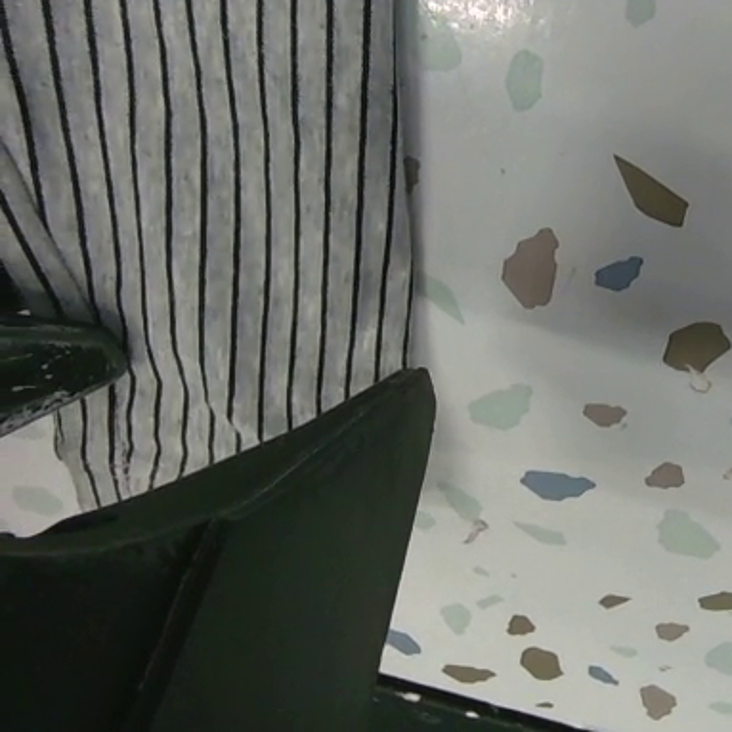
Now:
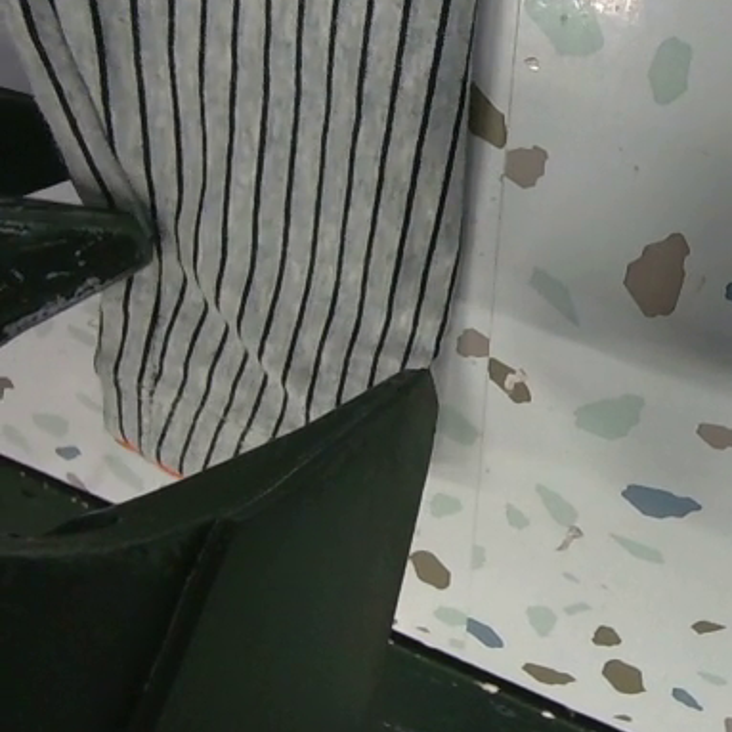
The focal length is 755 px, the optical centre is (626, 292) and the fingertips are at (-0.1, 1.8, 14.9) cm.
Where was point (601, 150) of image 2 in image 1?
[469, 156]
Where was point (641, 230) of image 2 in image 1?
[512, 228]
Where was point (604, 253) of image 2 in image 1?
[482, 253]
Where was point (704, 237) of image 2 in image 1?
[570, 230]
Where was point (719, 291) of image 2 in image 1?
[589, 278]
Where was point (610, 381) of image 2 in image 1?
[499, 373]
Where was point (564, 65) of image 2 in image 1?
[429, 80]
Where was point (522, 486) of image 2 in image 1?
[426, 486]
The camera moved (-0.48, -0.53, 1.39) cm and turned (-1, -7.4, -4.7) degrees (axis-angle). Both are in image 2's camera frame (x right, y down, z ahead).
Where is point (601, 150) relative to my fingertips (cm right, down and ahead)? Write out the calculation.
Match in image 1: (469, 156)
Lens distortion: small
Without the rotation = (469, 156) rotated by (1, 7.4, 4.7) degrees = (580, 137)
Shift in x = 580 - 601 = -21 px
Pixels from centre = 580 - 626 = -46 px
Depth = (focal length * move right - pixels from centre * move ahead) / shift = (755 * (-0.48) - (-46) * 1.39) / (-21) = (-362.4 - (-63.94)) / (-21) = -298.46 / (-21) = 14.2 cm
Right of the camera = (x - centre x) * depth / focal length = (601 - 626) * 14.2 / 755 = -0.5 cm
Down from the camera = (y - centre y) * depth / focal length = (150 - 292) * 14.2 / 755 = -2.7 cm
From the fingertips = (right, down, depth) - fingertips = (-0.5, -2.7, 14.2) - (-0.1, 1.8, 14.9) = (-0.4, -4.5, -0.7) cm
Between the fingers? no
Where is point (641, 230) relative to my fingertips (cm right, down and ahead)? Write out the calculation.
Match in image 1: (512, 228)
Lens distortion: small
Without the rotation = (512, 228) rotated by (1, 7.4, 4.7) degrees = (616, 210)
Shift in x = 616 - 641 = -25 px
Pixels from centre = 616 - 626 = -10 px
Depth = (focal length * move right - pixels from centre * move ahead) / shift = (755 * (-0.48) - (-10) * 1.39) / (-25) = (-362.4 - (-13.9)) / (-25) = -348.5 / (-25) = 13.9 cm
Right of the camera = (x - centre x) * depth / focal length = (641 - 626) * 13.9 / 755 = 0.3 cm
Down from the camera = (y - centre y) * depth / focal length = (230 - 292) * 13.9 / 755 = -1.1 cm
From the fingertips = (right, down, depth) - fingertips = (0.3, -1.1, 13.9) - (-0.1, 1.8, 14.9) = (0.4, -2.9, -1.0) cm
Between the fingers? no
